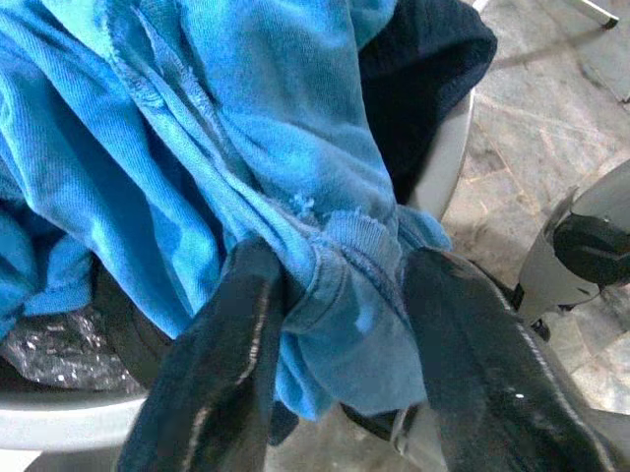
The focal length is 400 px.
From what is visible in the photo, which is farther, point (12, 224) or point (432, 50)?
point (432, 50)

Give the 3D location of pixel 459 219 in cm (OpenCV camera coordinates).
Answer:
(28.1, -3.7, 80.3)

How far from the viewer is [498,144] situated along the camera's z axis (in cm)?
86.6

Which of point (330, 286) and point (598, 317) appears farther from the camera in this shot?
point (598, 317)

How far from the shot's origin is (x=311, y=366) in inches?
4.10

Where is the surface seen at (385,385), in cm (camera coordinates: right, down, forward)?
(1.9, 4.3, 11.7)

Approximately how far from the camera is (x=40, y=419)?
0.14 metres

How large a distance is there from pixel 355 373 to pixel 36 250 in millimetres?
112

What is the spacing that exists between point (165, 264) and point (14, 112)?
0.164 ft

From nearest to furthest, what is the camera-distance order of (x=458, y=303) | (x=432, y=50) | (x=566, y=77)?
(x=458, y=303)
(x=432, y=50)
(x=566, y=77)

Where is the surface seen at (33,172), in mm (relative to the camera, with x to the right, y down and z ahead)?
(-68, -16, 95)

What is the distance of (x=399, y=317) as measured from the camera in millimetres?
103

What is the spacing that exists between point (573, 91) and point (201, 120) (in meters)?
1.06

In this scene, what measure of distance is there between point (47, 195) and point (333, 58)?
0.272 ft

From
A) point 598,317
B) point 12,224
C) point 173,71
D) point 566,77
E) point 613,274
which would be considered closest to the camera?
point 173,71

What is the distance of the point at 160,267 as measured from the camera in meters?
0.11

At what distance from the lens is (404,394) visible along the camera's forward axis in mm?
122

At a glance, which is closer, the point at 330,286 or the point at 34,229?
the point at 330,286

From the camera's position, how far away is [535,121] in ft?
2.90

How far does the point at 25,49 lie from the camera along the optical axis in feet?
0.30

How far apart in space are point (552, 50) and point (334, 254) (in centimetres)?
111.2

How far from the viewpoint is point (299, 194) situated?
102 millimetres

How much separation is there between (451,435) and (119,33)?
0.11 meters
